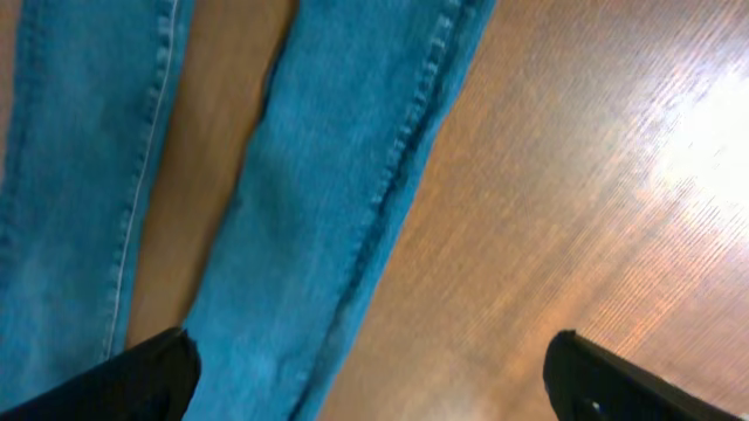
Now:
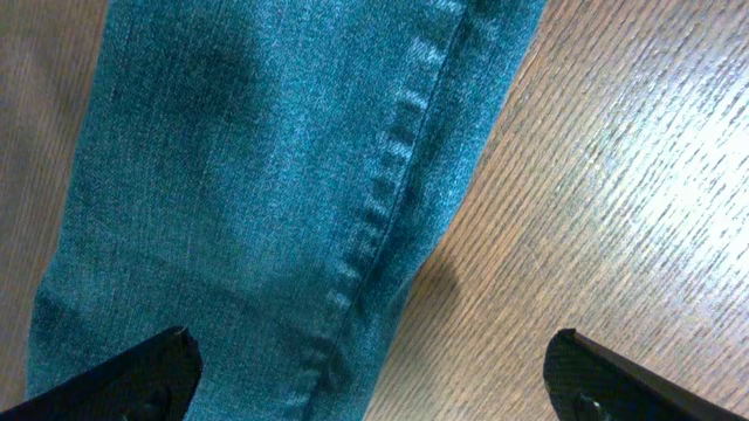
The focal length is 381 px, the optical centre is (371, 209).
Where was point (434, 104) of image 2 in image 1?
[448, 45]
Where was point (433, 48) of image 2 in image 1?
[448, 18]
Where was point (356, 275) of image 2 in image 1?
[409, 131]
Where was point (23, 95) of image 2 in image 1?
[231, 44]
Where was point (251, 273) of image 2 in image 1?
[355, 133]
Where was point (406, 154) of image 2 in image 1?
[435, 69]
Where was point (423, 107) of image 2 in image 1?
[443, 46]
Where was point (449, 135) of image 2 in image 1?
[455, 59]
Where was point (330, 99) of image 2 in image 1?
[399, 43]
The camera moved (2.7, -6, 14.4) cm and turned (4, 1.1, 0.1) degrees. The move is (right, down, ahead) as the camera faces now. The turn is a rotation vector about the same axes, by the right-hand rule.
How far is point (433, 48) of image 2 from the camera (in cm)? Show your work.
Same point in image 1: (448, 18)
Lens distortion: small
Corrected for the turn = (448, 18) rotated by (-4, -1.1, -0.1) degrees = (438, 51)
Disparity in x = 438 - 433 = 5 px, too small to triangulate
Depth ≈ 11.1 cm
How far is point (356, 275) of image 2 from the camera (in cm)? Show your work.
Same point in image 1: (409, 131)
Lens distortion: small
Corrected for the turn = (409, 131) rotated by (-4, -1.1, -0.1) degrees = (401, 158)
Disparity in y = 158 - 275 = -117 px
Pixels from centre = 158 - 209 = -51 px
Depth = (focal length × move down - pixels from centre × move ahead) / disparity = (381 × (-6) - (-51) × 14.4) / (-117) = (-2286 - (-734.4)) / (-117) = -1551.6 / (-117) = 13.3 cm
